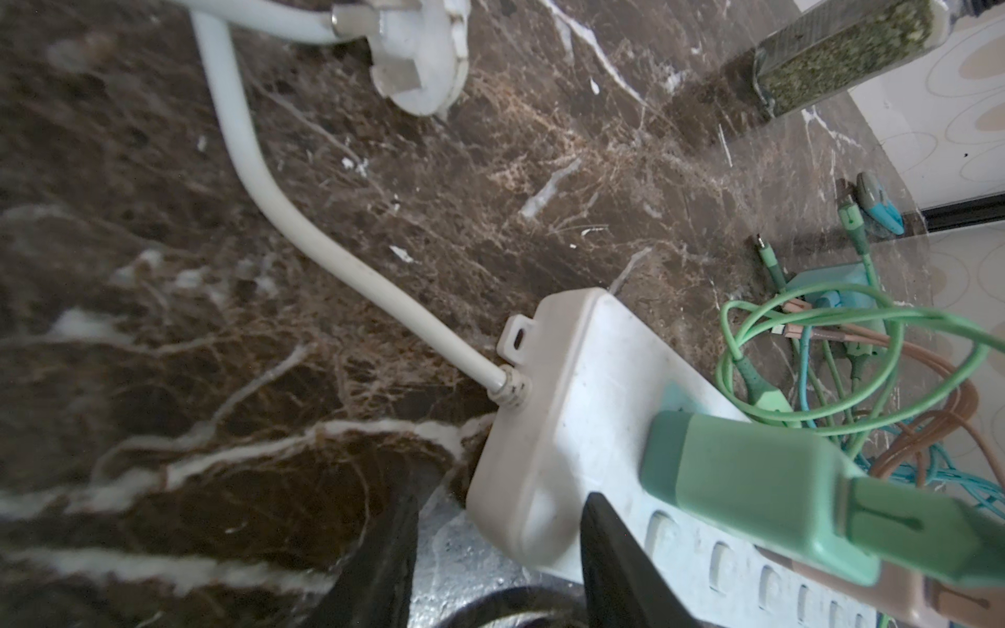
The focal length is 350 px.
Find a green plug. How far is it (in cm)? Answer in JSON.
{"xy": [750, 484], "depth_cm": 8.6}
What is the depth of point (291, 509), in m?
0.089
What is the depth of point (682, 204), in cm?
19.3
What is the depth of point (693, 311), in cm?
19.1
